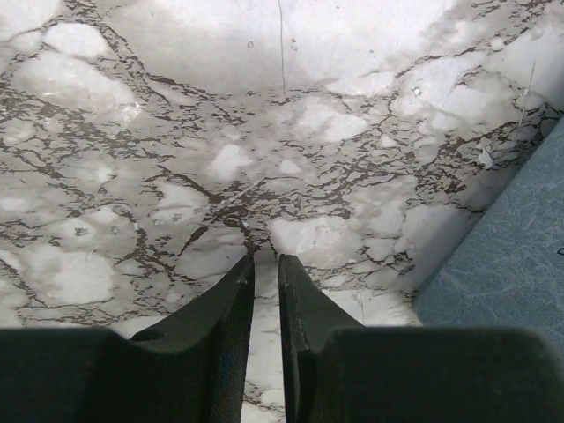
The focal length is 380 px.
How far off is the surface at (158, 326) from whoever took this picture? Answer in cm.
That's 8.0 cm.
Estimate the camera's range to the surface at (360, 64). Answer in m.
Close to 0.144 m.
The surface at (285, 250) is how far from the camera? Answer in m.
That's 0.156 m.
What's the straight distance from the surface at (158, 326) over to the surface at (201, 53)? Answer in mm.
Just about 93 mm.
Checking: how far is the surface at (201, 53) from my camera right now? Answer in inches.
Depth: 5.1 in.
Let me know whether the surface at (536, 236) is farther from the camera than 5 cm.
yep
